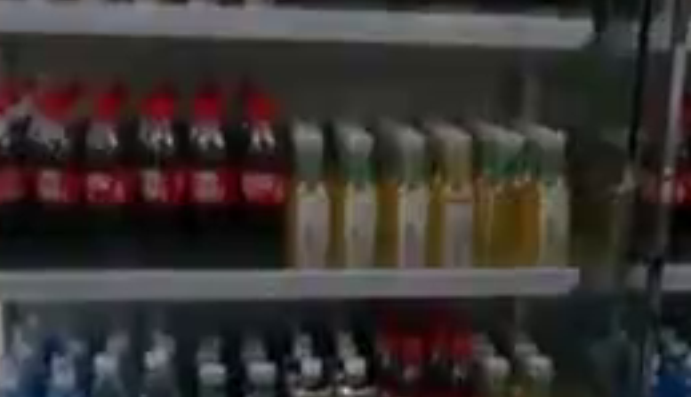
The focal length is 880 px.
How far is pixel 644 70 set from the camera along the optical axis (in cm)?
117.2

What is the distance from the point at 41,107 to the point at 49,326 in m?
0.388

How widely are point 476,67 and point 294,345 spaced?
2.025 feet

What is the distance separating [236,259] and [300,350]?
20.2 centimetres

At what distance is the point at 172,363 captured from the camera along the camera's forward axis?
127.3 centimetres

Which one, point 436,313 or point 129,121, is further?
point 436,313

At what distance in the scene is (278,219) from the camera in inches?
50.30

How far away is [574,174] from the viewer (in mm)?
1347

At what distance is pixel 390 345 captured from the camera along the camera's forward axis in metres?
1.336

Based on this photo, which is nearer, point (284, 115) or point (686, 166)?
point (686, 166)

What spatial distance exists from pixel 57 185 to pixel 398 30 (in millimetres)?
509

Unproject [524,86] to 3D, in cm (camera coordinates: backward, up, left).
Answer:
(-166.1, 20.0, -32.8)

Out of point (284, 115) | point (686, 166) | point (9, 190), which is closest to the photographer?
point (9, 190)

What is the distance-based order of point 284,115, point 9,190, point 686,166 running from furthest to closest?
1. point 284,115
2. point 686,166
3. point 9,190

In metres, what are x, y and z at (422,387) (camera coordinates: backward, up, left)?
(-1.308, -0.287, -0.117)

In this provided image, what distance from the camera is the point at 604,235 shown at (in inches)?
49.77

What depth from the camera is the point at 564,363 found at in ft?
4.500

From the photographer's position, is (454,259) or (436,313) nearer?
(454,259)

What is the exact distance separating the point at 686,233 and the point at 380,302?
0.499 metres

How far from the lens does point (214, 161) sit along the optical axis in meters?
1.243

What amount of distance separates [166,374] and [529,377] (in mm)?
551

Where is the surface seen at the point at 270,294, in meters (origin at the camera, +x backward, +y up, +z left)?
(-1.248, -0.138, 0.106)

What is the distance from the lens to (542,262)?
1.325 metres
